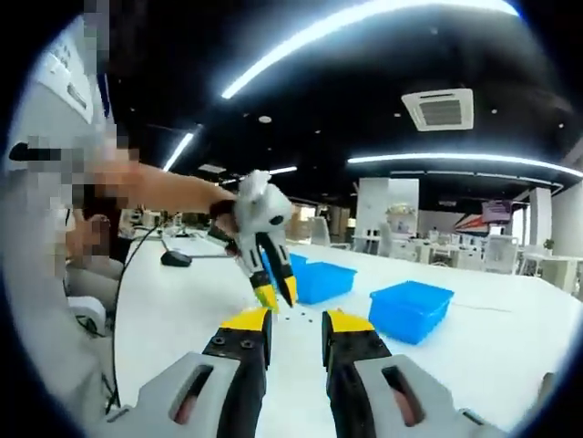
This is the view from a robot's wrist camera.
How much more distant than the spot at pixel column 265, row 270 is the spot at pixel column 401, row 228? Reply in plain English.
The gap is 3.34 m.

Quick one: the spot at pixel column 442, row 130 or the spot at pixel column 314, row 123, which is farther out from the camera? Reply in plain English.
The spot at pixel column 314, row 123 is farther.

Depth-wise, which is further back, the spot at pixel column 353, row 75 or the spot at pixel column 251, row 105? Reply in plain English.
The spot at pixel column 251, row 105 is deeper.

